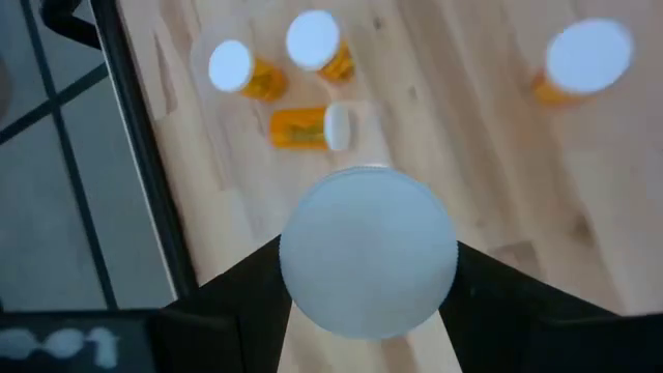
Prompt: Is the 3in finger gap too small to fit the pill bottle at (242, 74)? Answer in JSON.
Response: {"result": false}

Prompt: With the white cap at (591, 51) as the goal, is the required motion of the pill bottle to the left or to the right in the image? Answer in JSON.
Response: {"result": "right"}

